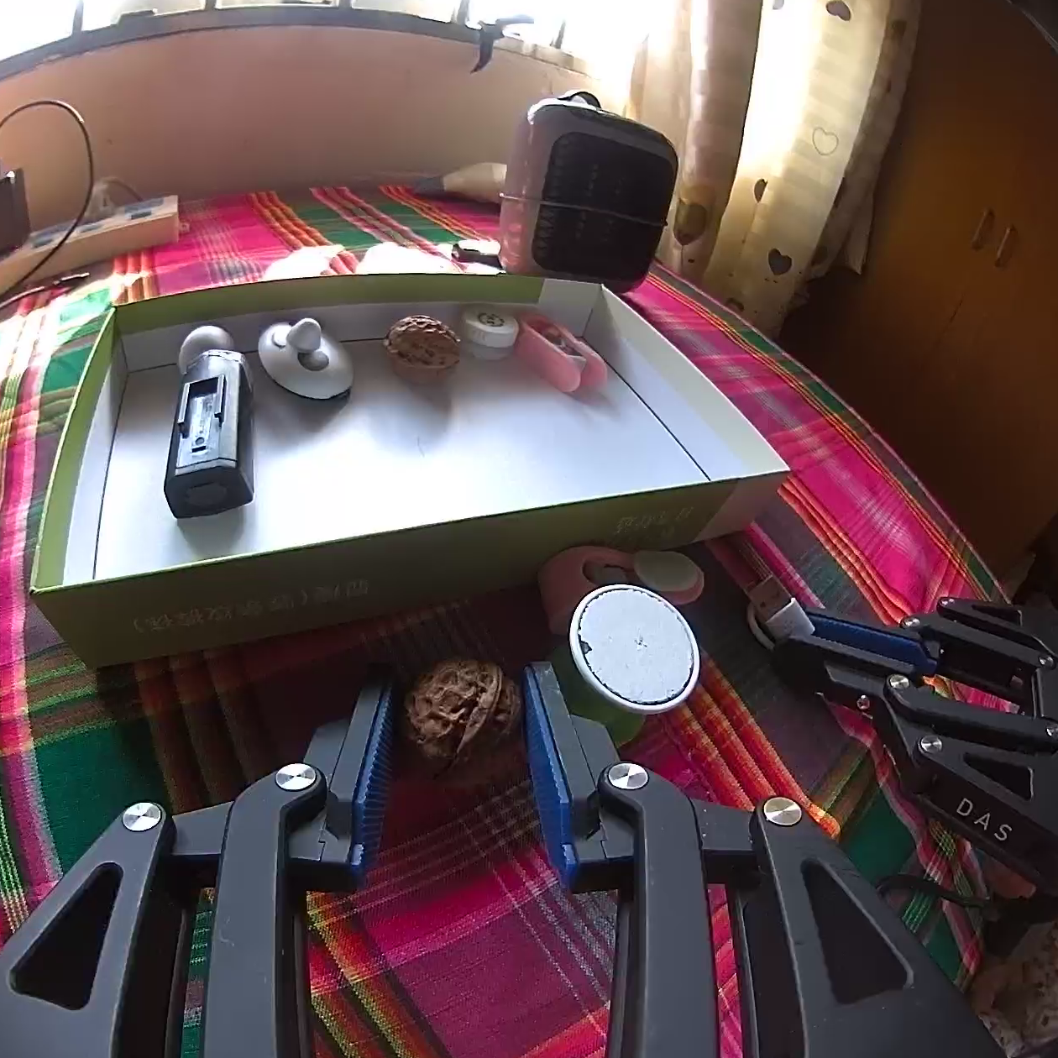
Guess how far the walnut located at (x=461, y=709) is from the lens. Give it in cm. 10.5 cm or so.
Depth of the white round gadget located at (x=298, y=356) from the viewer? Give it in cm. 17.7 cm.
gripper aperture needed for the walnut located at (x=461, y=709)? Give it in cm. 2.6 cm or so.
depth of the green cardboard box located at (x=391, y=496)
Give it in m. The green cardboard box located at (x=391, y=496) sits about 0.168 m away.
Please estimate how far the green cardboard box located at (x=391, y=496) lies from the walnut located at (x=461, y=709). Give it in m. Roughly 0.084 m.
